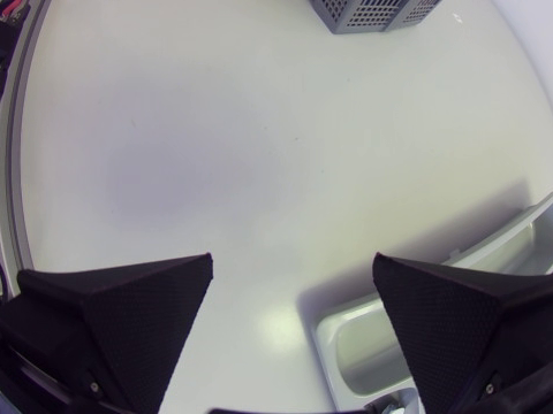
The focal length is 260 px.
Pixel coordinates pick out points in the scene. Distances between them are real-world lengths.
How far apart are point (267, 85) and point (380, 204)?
0.139m

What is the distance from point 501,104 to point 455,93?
4.56 inches

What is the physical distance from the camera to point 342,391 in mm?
157

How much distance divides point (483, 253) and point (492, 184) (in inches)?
4.93

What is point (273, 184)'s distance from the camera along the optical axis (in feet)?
0.650

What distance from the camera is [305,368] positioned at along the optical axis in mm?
188

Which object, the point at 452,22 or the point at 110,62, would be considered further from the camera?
the point at 452,22

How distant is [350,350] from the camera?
7.57 inches

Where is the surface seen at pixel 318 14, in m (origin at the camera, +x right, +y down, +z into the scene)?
(0.040, -0.202, 0.218)

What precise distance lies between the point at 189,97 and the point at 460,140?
10.91 inches

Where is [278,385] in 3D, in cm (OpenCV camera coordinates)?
(-0.1, 15.1, 18.3)

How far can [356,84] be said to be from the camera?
0.710 ft

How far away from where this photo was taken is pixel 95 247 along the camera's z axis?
0.174 m

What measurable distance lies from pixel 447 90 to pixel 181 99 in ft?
0.934

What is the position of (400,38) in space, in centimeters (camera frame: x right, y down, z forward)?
(14.1, -19.6, 23.2)

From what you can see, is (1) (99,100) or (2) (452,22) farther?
(2) (452,22)

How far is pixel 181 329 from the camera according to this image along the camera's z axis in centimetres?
7.9

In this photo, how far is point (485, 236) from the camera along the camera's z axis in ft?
0.736

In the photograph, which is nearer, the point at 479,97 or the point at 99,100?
the point at 99,100

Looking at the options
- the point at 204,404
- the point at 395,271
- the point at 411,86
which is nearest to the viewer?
the point at 395,271

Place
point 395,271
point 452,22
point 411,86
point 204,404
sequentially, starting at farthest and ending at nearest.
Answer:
1. point 452,22
2. point 411,86
3. point 204,404
4. point 395,271

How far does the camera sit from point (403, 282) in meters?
0.076

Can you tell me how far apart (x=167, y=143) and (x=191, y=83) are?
0.056m
